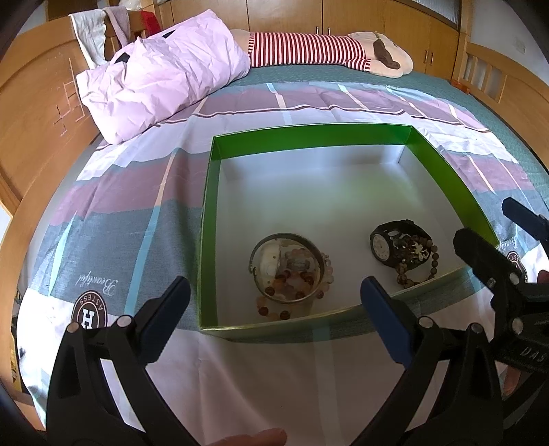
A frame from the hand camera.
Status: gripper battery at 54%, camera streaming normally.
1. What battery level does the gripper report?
The gripper reports a battery level of 54%.
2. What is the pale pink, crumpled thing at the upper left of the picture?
A pillow
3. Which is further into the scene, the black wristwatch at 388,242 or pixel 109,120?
pixel 109,120
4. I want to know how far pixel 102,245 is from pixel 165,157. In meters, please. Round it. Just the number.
0.19
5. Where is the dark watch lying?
The dark watch is in the green-rimmed box, on the right side.
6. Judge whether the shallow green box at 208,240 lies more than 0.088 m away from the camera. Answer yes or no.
yes
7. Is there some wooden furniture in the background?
Yes, there is.
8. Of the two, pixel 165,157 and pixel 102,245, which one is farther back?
pixel 165,157
